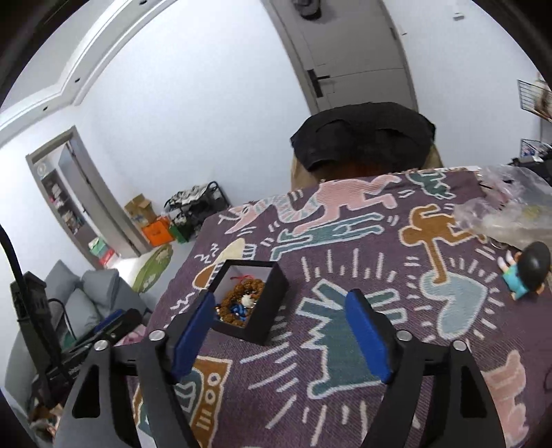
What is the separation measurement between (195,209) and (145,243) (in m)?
1.176

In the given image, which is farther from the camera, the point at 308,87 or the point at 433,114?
the point at 308,87

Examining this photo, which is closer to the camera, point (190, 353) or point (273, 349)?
point (190, 353)

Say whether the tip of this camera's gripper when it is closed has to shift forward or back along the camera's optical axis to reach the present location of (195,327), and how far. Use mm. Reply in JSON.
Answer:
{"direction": "back", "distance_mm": 46}

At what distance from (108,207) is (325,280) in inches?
115.79

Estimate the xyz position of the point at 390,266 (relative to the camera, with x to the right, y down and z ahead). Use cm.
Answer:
(17.5, 4.6, 30.3)

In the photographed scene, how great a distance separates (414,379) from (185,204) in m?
2.122

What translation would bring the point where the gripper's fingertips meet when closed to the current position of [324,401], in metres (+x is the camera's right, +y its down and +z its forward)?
(0.051, 0.156, 0.061)

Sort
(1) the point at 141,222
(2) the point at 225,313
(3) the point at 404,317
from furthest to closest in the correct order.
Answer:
(1) the point at 141,222 > (2) the point at 225,313 > (3) the point at 404,317

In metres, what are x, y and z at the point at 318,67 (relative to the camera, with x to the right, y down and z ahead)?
(0.287, -1.256, 1.176)

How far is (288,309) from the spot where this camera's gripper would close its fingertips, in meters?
0.203

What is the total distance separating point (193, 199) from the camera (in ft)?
6.076

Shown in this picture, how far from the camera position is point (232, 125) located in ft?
5.201

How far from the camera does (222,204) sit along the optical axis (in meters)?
2.034

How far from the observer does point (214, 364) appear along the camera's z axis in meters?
0.275

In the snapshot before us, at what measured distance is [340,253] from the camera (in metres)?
0.365

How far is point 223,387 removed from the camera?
23.8 centimetres

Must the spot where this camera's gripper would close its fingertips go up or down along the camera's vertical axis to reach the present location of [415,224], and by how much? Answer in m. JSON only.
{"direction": "up", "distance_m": 0.060}

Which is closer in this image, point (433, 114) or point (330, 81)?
point (433, 114)

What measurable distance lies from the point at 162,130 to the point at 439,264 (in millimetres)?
2233

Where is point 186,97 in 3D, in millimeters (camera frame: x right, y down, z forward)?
(-814, -1217, 1426)

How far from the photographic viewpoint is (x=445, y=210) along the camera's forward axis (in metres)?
0.332

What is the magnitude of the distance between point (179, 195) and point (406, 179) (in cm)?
201.0

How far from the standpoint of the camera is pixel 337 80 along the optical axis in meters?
1.224

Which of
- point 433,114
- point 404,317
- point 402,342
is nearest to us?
point 402,342

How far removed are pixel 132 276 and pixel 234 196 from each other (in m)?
1.691

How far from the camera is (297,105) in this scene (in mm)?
1422
